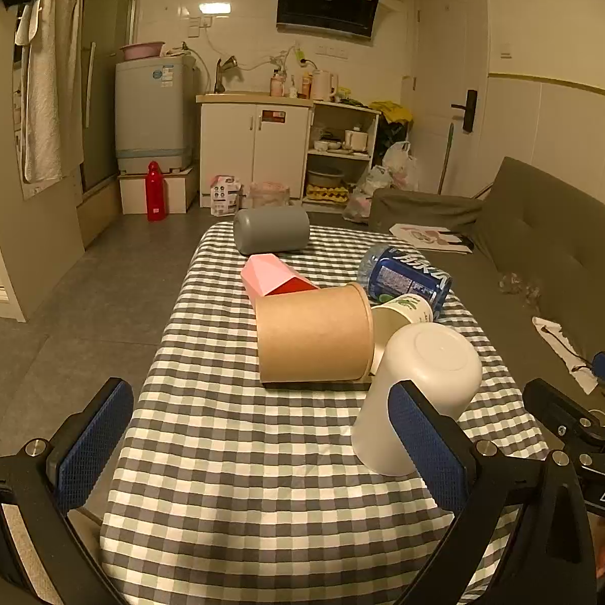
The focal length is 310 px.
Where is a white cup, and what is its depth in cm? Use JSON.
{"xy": [410, 308], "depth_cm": 26.3}
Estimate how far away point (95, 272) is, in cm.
134.1
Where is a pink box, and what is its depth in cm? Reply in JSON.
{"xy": [266, 276], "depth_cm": 31.4}
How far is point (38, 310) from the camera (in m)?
1.071
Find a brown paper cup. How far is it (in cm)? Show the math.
Location: (311, 336)
Edge pixels: (257, 338), (372, 330)
Span in pixels = √((372 - 257)² + (338 - 330)²) = 115 px
Real span ≈ 8.5 cm
Depth = focal length · real span / span in pixels = 310 · 8.5 / 115 = 22.9 cm
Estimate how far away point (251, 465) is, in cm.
19.6
